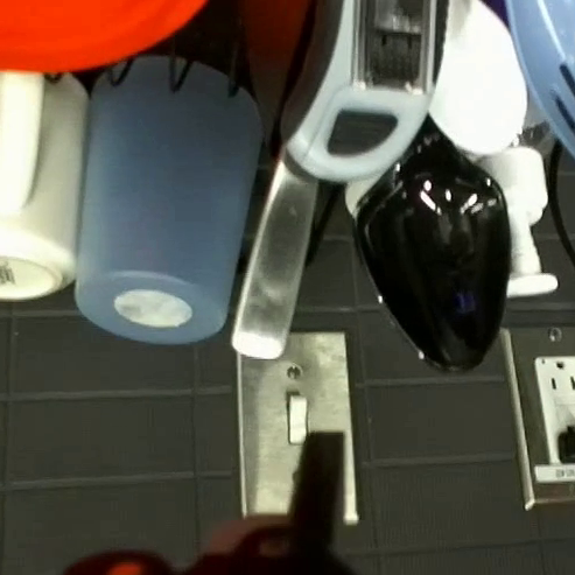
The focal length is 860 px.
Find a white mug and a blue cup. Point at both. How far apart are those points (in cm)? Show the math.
White mug: pixel (2, 119), depth ~ 37.6 cm
Blue cup: pixel (173, 137), depth ~ 40.3 cm
Difference across the image ~ 6.8 cm
Depth difference = 40.3 - 37.6 = 2.7 cm
Total distance = sqrt(difference across the image**2 + depth difference**2) = sqrt(6.8**2 + 2.7**2) = 7.3 cm
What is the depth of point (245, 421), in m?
0.468
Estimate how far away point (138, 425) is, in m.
0.457
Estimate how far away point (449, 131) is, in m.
0.252
